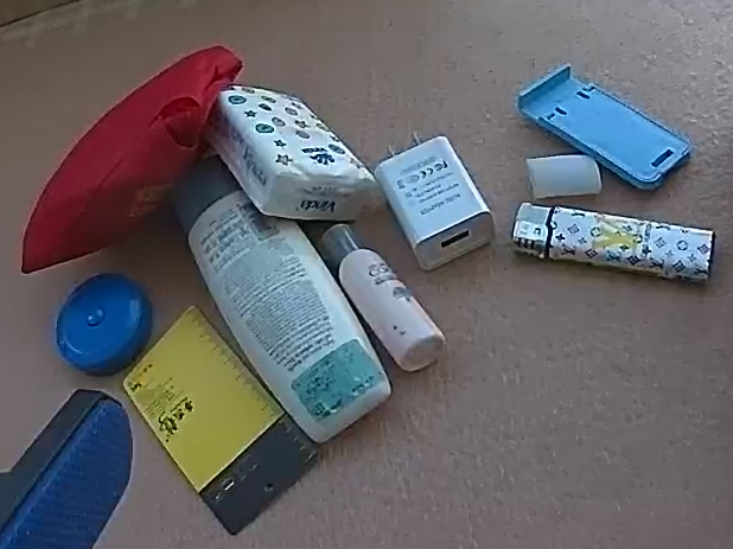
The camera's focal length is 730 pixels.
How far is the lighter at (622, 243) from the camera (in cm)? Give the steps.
Physical size ≈ 8.1 cm
Endpoints: (513, 226), (711, 258)
Size in pixels = √((711 - 513)² + (258 - 226)²) = 201 px
Distance = focal length × physical size / size in pixels = 730 × 8.1 / 201 = 29.4 cm
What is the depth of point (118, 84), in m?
0.431
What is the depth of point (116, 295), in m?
0.313
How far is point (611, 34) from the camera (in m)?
0.366
